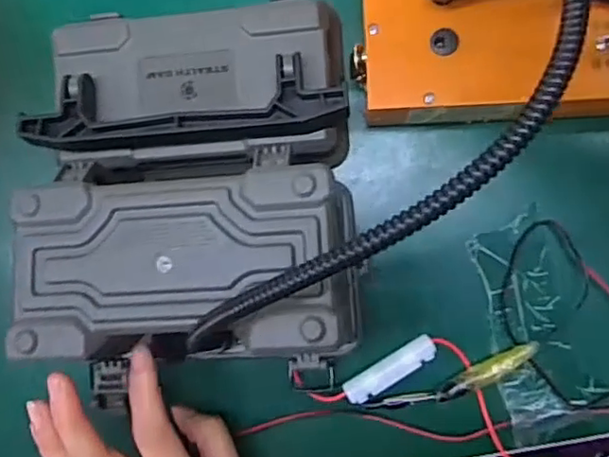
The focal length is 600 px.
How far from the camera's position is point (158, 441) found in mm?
297

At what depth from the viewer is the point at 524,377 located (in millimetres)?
353

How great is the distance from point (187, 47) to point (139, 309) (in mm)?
150

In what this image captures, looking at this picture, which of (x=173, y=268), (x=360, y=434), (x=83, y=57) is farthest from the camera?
(x=360, y=434)

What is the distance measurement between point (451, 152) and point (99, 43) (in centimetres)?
21.2

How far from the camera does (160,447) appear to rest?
29.7 cm

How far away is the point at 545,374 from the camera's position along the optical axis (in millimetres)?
353

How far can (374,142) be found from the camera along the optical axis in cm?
35.6

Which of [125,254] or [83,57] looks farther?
[83,57]

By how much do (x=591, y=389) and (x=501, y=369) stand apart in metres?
0.06

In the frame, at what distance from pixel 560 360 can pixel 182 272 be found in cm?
22.0

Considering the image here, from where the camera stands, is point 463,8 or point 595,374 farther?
point 595,374

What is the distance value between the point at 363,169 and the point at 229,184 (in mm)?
104

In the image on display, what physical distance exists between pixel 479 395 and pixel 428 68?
0.608ft

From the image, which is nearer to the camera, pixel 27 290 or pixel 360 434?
pixel 27 290

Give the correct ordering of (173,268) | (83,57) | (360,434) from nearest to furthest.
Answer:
1. (173,268)
2. (83,57)
3. (360,434)

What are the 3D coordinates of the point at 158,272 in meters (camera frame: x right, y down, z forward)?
(-0.068, 0.019, 0.277)

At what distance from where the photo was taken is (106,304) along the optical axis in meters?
0.28

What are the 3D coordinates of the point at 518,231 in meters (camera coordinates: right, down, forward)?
(0.122, 0.001, 0.352)

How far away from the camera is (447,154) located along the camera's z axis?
0.35 meters

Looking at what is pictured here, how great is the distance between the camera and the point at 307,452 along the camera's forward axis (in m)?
0.36

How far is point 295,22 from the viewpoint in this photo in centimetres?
32.8

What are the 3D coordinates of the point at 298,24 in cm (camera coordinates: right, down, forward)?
(-0.4, -11.4, 32.8)
